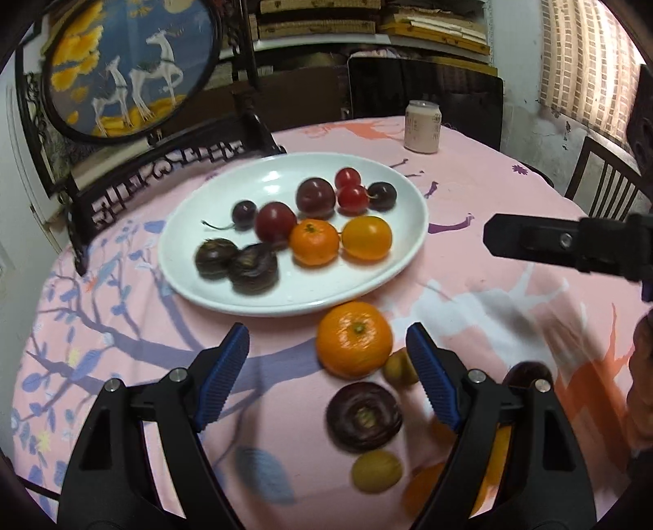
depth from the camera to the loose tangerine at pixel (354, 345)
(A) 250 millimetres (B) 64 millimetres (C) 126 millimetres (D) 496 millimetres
C

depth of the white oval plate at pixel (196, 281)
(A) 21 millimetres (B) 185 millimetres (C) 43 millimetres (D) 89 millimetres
B

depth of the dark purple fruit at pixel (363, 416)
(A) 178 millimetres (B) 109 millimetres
B

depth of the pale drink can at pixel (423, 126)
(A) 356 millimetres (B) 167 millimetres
A

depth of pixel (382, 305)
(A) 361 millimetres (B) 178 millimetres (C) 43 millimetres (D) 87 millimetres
B

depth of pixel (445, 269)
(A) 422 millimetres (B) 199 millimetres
B

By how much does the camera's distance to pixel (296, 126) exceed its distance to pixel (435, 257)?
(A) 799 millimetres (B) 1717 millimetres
A

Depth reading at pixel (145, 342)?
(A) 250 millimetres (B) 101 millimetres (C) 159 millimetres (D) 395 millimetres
C

